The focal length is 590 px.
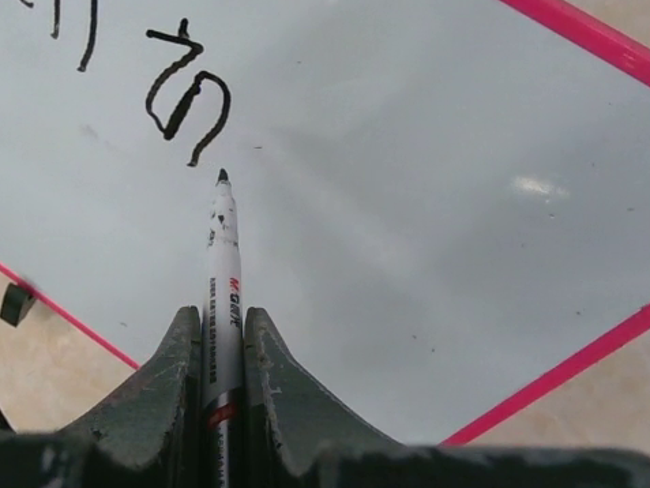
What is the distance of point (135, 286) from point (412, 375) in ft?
0.467

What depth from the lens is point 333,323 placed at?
0.243m

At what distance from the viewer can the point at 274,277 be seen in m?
0.241

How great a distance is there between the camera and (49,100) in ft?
0.769

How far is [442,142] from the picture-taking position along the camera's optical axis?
177 mm

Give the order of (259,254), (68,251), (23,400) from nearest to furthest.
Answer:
(259,254) → (68,251) → (23,400)

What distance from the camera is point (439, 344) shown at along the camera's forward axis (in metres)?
0.225

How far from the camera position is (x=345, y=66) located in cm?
17.4

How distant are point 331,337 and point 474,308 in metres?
0.065

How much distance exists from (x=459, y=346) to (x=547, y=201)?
6.9 cm

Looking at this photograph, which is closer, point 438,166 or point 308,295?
point 438,166

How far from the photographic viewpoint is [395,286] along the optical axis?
21.8 cm

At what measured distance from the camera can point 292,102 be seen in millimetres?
188

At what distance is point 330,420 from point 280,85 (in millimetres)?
131

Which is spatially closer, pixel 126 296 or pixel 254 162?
pixel 254 162

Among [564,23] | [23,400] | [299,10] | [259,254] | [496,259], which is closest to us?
[564,23]

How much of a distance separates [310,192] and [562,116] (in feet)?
0.272

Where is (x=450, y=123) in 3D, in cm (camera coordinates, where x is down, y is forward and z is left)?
(-3.4, 17.2, -3.5)

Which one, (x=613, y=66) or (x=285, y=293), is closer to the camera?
(x=613, y=66)

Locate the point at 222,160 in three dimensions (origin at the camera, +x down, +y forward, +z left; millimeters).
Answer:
(-31, 215, 38)

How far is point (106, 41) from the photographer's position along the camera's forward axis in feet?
0.668

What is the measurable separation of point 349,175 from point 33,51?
138 millimetres

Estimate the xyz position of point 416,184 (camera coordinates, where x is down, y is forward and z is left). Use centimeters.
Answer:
(-1.8, 18.9, -2.8)
